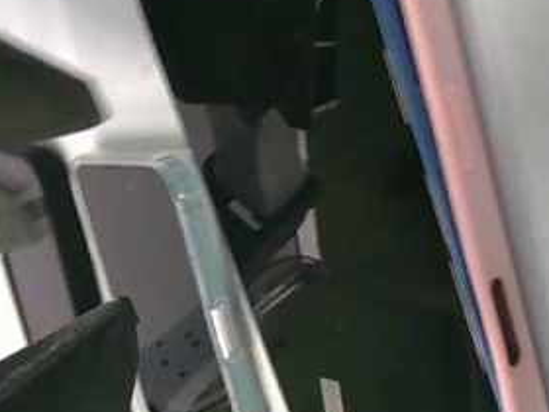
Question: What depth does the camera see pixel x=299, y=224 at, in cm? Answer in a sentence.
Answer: Pixel x=299, y=224 lies at roughly 18.2 cm from the camera.

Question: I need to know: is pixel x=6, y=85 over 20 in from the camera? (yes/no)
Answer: No.

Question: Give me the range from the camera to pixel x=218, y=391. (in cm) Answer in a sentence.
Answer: Pixel x=218, y=391 lies at roughly 25.7 cm from the camera.

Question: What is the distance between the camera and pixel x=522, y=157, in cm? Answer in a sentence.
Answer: Pixel x=522, y=157 lies at roughly 14.7 cm from the camera.

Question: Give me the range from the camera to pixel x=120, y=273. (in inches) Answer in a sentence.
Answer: In this image, the depth of pixel x=120, y=273 is roughly 11.3 in.

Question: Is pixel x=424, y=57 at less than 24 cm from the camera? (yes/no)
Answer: Yes.

